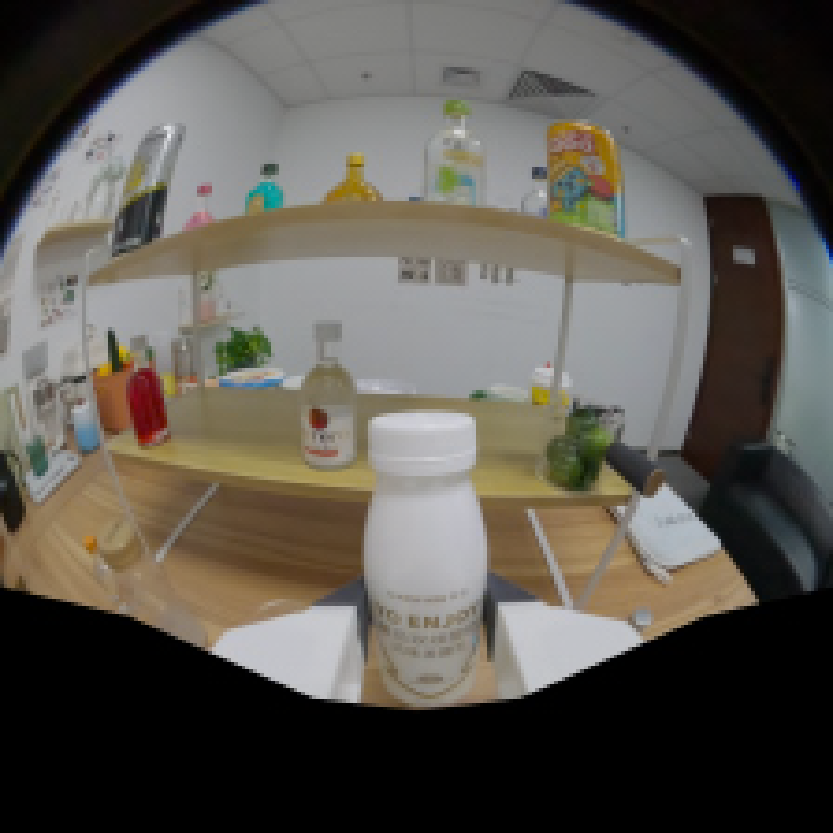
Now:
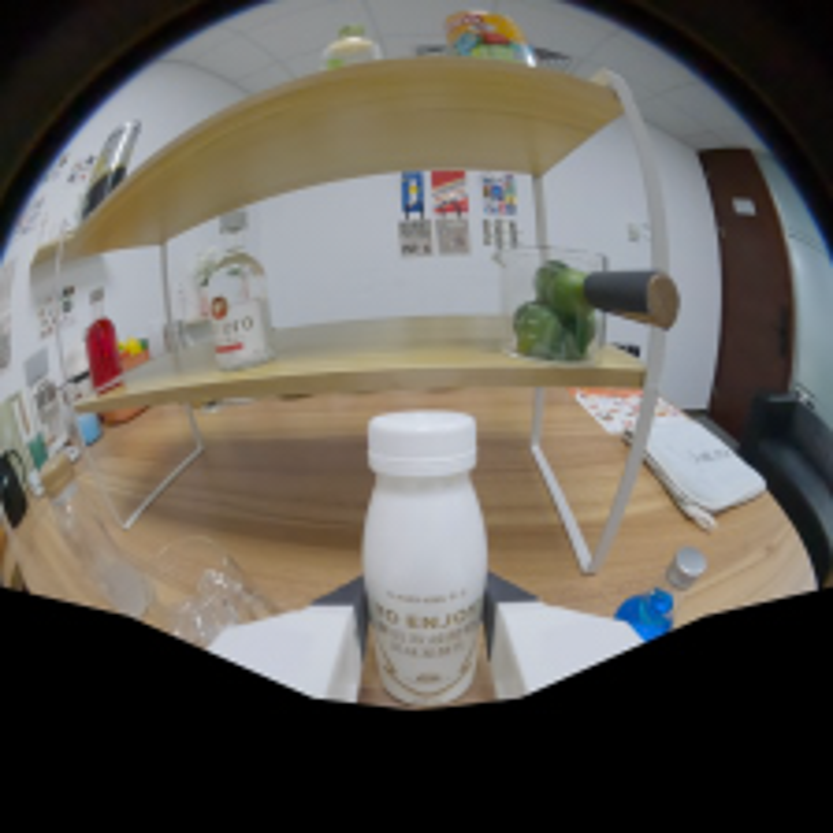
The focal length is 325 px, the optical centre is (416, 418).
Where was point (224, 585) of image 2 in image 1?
hidden
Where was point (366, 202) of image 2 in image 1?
hidden
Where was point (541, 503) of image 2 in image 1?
[532, 558]
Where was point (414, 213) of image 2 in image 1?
hidden
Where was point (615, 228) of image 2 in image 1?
hidden
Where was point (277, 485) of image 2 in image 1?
[308, 530]
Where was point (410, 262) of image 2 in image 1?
[407, 287]
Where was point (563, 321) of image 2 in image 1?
[584, 464]
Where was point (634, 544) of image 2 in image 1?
[604, 593]
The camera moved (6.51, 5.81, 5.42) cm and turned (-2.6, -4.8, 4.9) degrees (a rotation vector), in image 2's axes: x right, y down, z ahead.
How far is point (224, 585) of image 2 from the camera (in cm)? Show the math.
In image 1: hidden, so can't triangulate
Estimated depth ≈ 14.7 cm
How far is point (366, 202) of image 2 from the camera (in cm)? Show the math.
In image 1: hidden, so can't triangulate
Estimated depth ≈ 162.6 cm
